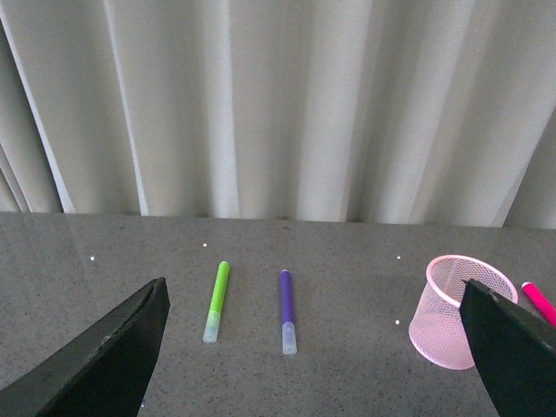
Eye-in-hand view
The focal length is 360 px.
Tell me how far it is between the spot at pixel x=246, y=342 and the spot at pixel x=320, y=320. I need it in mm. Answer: 98
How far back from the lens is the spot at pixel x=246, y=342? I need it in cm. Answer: 41.7
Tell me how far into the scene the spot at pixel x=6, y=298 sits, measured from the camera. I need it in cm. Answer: 46.0
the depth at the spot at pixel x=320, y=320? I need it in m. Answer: 0.452
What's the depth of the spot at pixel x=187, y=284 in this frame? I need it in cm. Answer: 49.8
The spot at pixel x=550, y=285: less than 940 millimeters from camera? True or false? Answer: True
